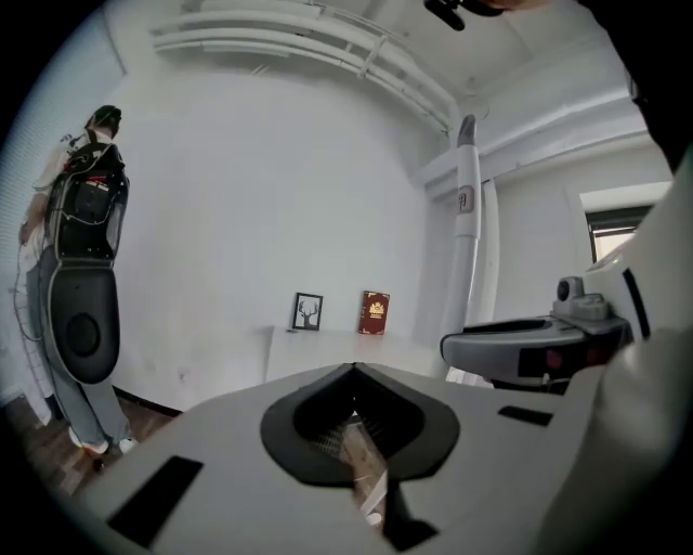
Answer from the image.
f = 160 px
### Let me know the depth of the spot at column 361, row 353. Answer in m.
0.650 m

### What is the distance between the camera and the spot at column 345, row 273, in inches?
38.9 in

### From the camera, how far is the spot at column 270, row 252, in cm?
81.9 cm

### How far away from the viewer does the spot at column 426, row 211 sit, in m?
1.274 m

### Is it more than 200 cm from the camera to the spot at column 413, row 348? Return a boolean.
false

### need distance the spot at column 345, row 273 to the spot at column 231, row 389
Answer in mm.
968 mm

